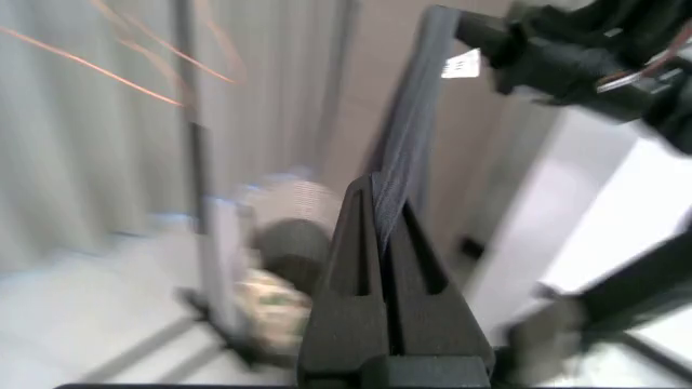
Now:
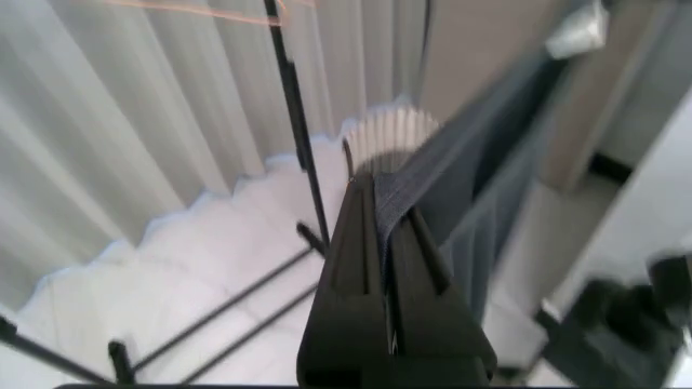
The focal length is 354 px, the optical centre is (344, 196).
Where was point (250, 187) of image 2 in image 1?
[127, 246]
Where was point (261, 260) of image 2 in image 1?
[130, 332]
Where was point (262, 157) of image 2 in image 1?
[147, 214]
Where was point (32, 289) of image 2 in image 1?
out of view
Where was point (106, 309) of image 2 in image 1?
out of view
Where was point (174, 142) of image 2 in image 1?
[38, 189]
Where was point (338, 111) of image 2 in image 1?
[237, 175]
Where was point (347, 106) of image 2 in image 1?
[247, 171]
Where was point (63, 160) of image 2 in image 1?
out of view
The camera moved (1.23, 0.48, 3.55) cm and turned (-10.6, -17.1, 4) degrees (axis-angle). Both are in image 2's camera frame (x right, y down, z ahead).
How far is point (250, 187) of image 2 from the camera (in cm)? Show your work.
In image 1: (127, 246)
Lens distortion: small
Corrected for the turn = (127, 246) rotated by (10.6, 17.1, -4) degrees = (256, 187)
Shift in x = 256 - 250 = 6 px, too small to triangulate
Depth by eye ≈ 157.7 cm
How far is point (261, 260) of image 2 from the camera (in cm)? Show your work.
In image 1: (130, 332)
Lens distortion: small
Corrected for the turn = (130, 332) rotated by (10.6, 17.1, -4) degrees = (268, 259)
Shift in x = 268 - 261 = 7 px, too small to triangulate
Depth by eye ≈ 130.2 cm
